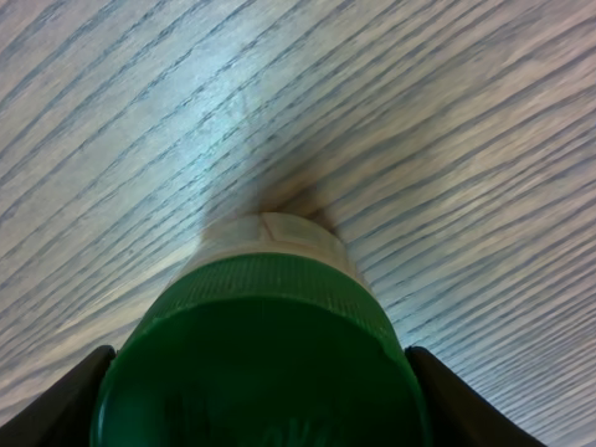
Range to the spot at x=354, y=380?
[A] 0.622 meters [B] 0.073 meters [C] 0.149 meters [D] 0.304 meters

B

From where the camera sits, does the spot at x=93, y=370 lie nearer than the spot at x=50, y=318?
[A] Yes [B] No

A

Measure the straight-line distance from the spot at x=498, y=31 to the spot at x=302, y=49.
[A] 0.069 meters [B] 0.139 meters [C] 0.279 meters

A

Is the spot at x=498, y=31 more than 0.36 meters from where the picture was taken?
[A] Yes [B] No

B

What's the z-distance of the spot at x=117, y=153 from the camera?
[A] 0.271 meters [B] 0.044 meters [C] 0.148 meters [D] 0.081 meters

C

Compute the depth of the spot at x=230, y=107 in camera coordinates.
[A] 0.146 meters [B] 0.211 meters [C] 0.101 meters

A

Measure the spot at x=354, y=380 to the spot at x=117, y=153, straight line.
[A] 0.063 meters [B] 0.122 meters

B

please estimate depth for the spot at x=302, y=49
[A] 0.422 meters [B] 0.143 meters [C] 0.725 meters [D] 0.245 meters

B

